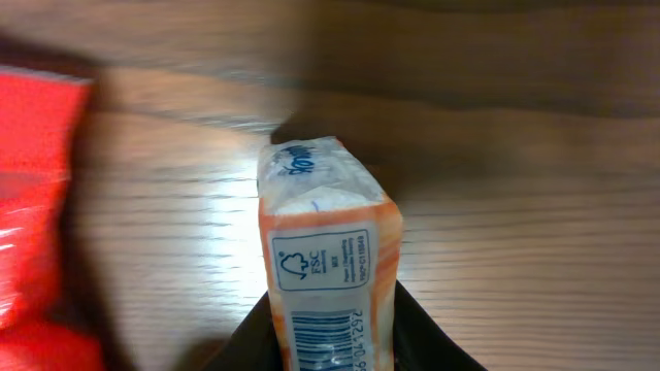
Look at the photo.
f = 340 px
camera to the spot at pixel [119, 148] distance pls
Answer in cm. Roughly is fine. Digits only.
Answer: 11
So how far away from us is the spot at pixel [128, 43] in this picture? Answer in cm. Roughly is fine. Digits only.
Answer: 10
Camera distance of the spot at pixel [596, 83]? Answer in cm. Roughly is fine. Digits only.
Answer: 10
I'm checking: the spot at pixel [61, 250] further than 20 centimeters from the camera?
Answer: no
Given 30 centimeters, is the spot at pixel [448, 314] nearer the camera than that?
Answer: yes
